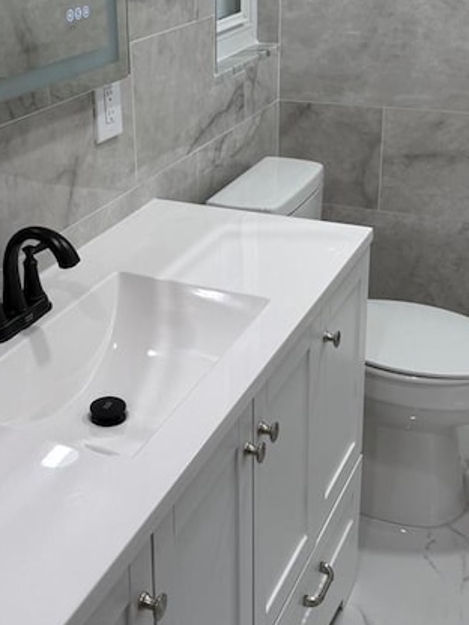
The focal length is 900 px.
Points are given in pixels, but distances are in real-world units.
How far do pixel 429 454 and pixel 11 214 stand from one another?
1.34 metres

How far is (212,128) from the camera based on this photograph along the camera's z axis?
2360mm

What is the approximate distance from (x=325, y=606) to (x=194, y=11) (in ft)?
4.54

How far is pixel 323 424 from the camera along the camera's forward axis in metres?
1.84

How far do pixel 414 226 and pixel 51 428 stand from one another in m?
1.67

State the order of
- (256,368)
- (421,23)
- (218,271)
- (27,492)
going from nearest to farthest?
(27,492), (256,368), (218,271), (421,23)

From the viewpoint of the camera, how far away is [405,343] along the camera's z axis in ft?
7.79

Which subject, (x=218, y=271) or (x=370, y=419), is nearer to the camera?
(x=218, y=271)

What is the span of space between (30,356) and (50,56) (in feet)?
1.80

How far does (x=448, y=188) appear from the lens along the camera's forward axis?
2.72 m

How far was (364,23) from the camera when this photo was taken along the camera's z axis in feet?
8.56

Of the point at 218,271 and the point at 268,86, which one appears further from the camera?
the point at 268,86

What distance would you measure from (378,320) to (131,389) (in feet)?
3.50

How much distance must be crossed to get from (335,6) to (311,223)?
3.27 feet

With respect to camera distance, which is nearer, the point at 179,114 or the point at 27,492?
the point at 27,492

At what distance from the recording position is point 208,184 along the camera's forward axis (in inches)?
94.3

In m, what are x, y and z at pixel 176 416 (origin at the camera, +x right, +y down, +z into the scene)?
(-0.08, 0.14, 1.28)

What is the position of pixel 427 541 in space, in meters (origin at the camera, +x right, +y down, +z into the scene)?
(0.49, 0.58, 2.47)

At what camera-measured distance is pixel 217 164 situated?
7.97 feet

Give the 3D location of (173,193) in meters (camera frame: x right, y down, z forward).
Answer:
(-0.15, -0.30, 2.21)

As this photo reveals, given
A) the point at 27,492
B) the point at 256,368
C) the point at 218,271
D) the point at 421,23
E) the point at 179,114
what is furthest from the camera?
the point at 421,23

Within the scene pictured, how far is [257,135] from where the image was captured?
8.85ft

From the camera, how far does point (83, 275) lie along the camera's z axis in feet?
5.64
